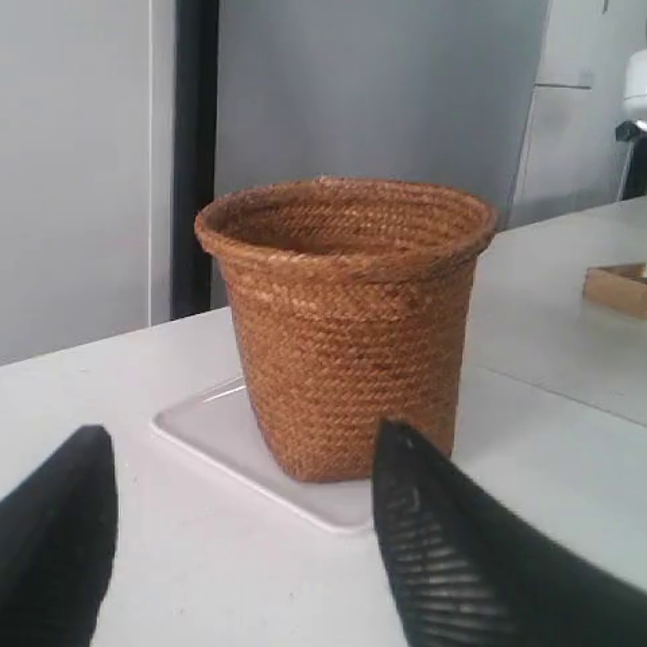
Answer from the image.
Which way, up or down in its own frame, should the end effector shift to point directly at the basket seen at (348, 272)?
down
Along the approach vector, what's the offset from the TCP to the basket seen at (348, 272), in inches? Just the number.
13.8
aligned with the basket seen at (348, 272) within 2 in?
no
